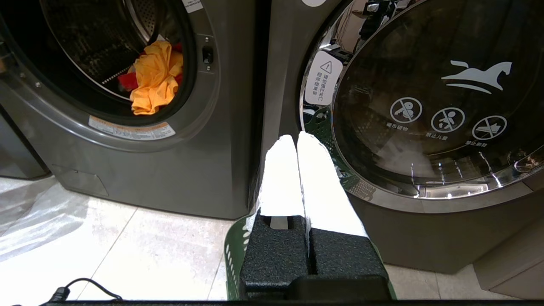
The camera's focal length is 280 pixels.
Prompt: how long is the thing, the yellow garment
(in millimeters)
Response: approximately 202 mm

